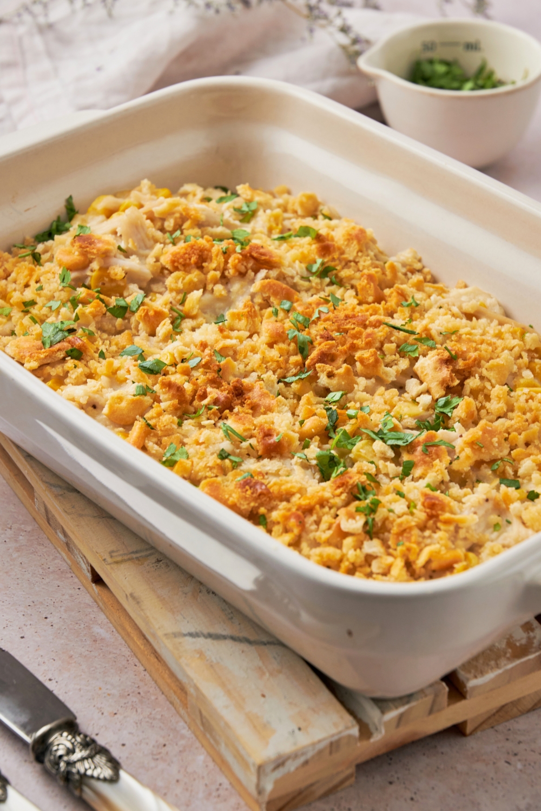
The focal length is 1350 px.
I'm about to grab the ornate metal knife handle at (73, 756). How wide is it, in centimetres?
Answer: 1.9cm.
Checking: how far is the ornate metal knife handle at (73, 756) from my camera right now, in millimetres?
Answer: 457mm.
